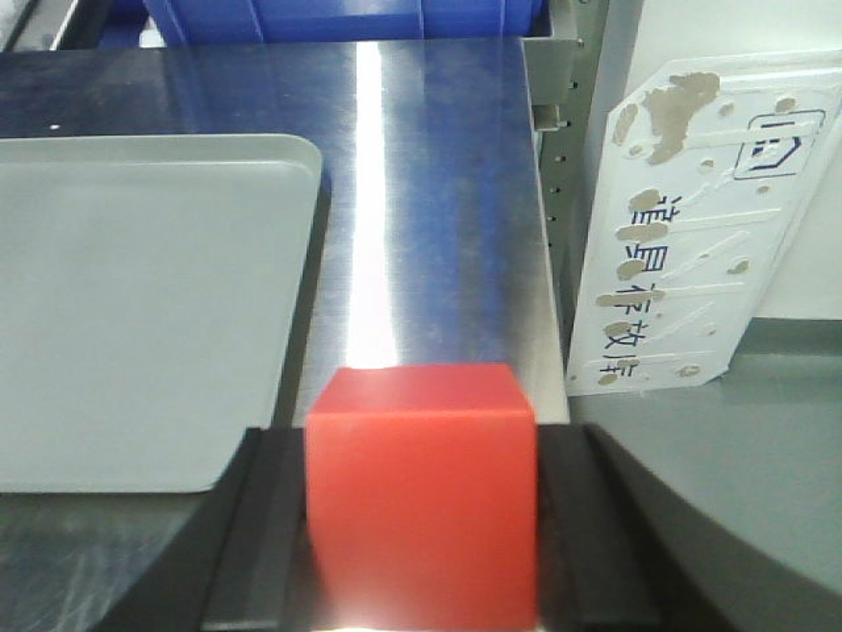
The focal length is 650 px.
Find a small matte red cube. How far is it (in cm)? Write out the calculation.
Position in the image: (421, 489)
Endpoints: (307, 499), (536, 497)
Apparent span = √((536 - 307)² + (499 - 497)²) = 229 px
Real span ≈ 3.2 cm
Distance from the camera = focal length · real span / apparent span = 650 · 3.2 / 229 = 9.1 cm
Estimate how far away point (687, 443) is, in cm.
117.5
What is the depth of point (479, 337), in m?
0.319
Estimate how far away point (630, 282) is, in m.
0.999
